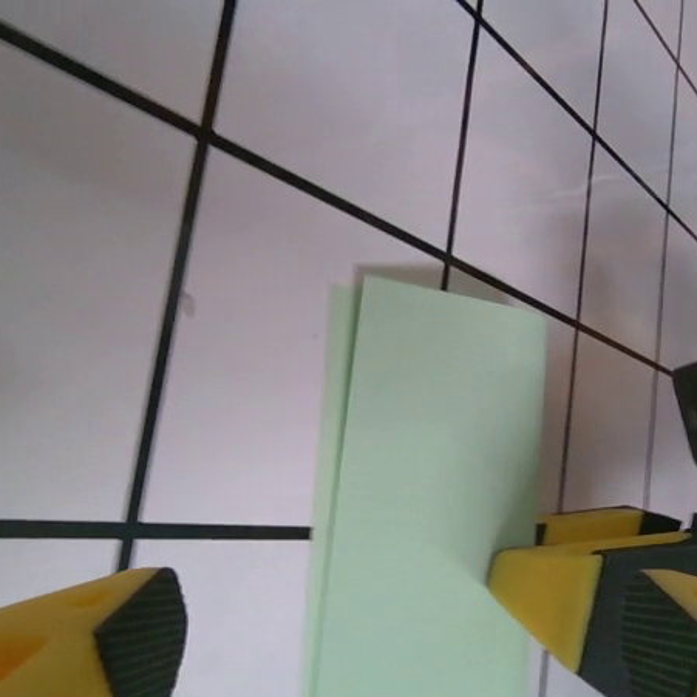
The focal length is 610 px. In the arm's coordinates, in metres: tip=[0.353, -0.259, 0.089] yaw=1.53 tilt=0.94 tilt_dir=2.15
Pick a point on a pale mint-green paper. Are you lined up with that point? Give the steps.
Pale mint-green paper: at (416, 656)
Spot straight below the gripper: (159, 522)
Gap right in the image ≈ 0.094 m
Gap up in the image ≈ -0.061 m
Image right, in the arm's axes = (cos(yaw), sin(yaw)) = (cos(1.53), sin(1.53)) = (0.041, 0.999)
Image up, in the arm's axes = (-sin(yaw), cos(yaw)) = (-0.999, 0.041)
Move = gap right · image right + gap up · image up = 0.094 · (0.041, 0.999) + (-0.061) · (-0.999, 0.041) = (0.065, 0.091) m
Goal = tip + move = (0.353, -0.259) + (0.065, 0.091) = (0.418, -0.168) m
Distance to move = √(0.065² + 0.091²) = 0.112 m
Lined up (within 0.02 m)? 0.112 ≥ 0.02, so no
